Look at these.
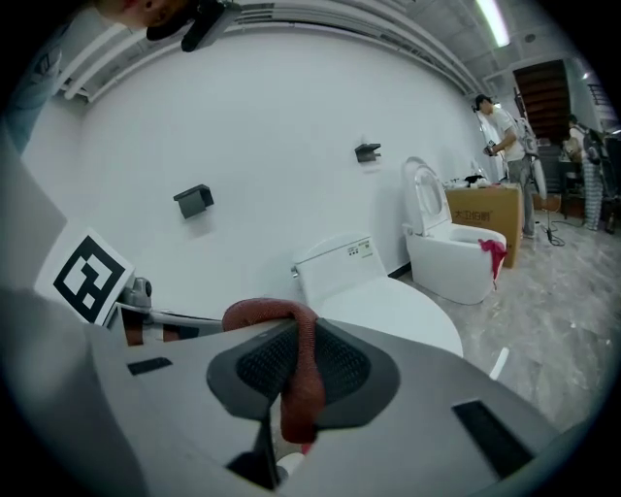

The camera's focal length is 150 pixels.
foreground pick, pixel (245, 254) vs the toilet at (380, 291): The toilet at (380, 291).
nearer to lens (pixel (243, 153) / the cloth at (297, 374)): The cloth at (297, 374).
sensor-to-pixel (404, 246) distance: 117.0 cm.
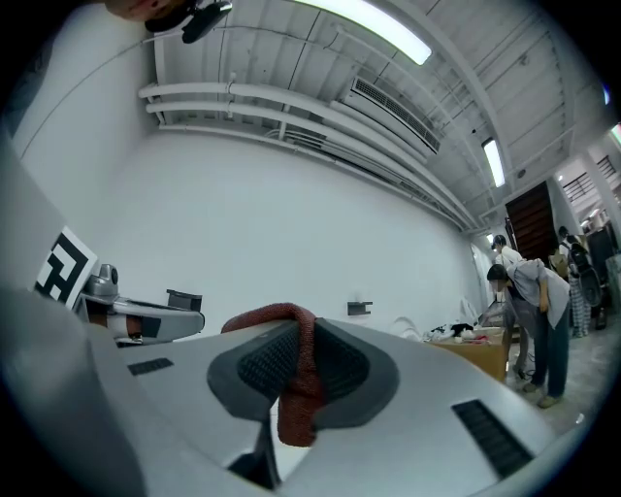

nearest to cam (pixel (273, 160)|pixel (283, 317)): Pixel (283, 317).
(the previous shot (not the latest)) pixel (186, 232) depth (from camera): 71.1 cm.
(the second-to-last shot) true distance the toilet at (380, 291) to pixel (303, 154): 85.8 cm.
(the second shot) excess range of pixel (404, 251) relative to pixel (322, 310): 55.8 cm.
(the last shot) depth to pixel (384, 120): 111.4 cm.
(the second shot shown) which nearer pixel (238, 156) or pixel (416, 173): Pixel (238, 156).
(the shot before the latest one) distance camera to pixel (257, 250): 84.7 cm.
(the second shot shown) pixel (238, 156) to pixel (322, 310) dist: 148.3 cm.
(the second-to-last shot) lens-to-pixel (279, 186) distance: 82.2 cm.
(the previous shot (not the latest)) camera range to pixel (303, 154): 82.5 cm.
